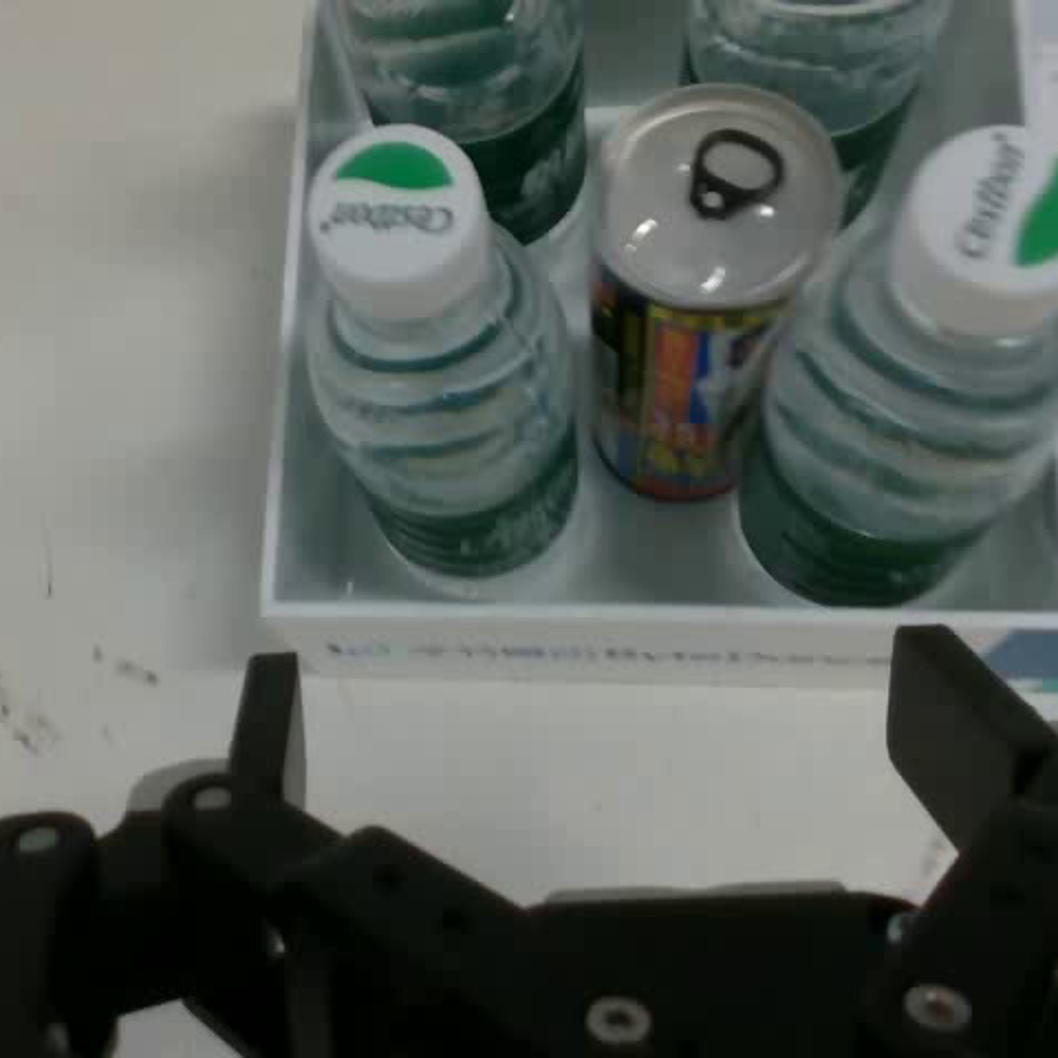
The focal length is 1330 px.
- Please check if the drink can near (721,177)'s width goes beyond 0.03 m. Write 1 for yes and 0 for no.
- 1
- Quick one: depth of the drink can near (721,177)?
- About 0.293 m from the camera.
